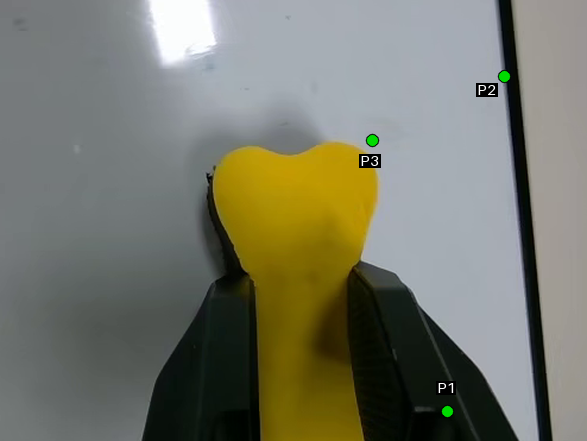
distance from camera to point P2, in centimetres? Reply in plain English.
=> 13 cm.
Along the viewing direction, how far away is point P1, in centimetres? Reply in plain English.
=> Depth: 6 cm.
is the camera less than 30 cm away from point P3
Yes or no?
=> yes
